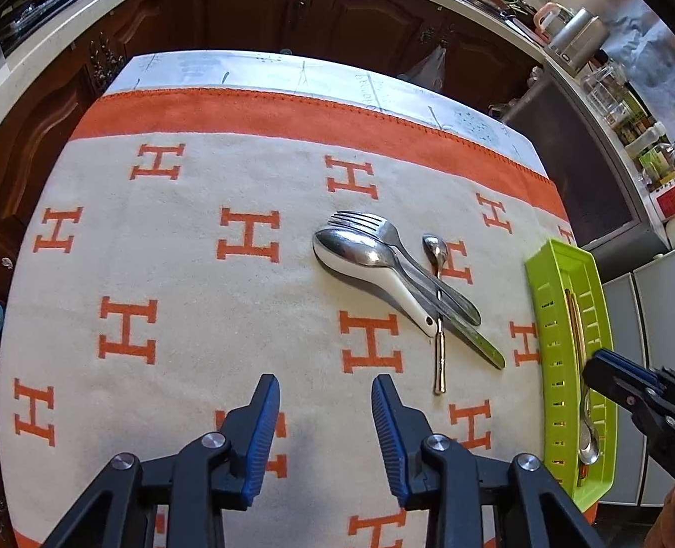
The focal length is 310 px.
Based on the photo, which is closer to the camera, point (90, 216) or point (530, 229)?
point (90, 216)

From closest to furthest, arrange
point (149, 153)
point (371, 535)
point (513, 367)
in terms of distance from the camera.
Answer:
1. point (371, 535)
2. point (149, 153)
3. point (513, 367)

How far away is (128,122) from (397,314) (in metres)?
0.316

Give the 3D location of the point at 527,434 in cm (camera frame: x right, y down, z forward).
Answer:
(18.6, 14.7, 22.5)

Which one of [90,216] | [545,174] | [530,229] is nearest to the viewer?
[90,216]

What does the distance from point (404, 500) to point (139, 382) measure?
0.577 ft

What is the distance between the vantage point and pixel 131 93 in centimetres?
24.7

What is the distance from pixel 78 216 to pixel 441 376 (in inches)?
12.67

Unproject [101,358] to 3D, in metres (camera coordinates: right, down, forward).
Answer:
(-0.158, 0.052, 0.156)

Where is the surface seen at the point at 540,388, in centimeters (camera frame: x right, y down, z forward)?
(20.8, 10.9, 24.7)

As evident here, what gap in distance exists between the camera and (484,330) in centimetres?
24.9

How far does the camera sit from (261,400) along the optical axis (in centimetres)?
9.2

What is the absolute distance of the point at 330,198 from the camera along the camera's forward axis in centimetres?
25.2

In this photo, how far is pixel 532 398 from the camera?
24.0 cm

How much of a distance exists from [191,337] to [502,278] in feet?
0.923

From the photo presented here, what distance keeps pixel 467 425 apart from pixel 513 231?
22.2 cm

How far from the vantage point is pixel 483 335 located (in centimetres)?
24.7

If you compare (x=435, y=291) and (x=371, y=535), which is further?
(x=435, y=291)

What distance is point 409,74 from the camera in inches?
30.88

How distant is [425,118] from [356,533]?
441mm

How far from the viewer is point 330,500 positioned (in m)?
0.164

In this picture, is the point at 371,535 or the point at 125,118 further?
the point at 125,118

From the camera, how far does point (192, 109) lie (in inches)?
10.06
